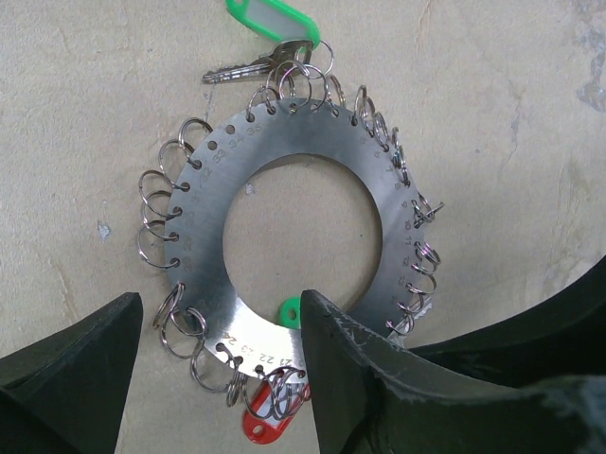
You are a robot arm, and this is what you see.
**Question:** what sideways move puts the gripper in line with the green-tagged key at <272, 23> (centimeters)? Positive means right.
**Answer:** +2.2

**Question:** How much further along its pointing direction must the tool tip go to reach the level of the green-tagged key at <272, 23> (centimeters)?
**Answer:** 12.7

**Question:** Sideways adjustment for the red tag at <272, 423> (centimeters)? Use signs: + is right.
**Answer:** +2.3

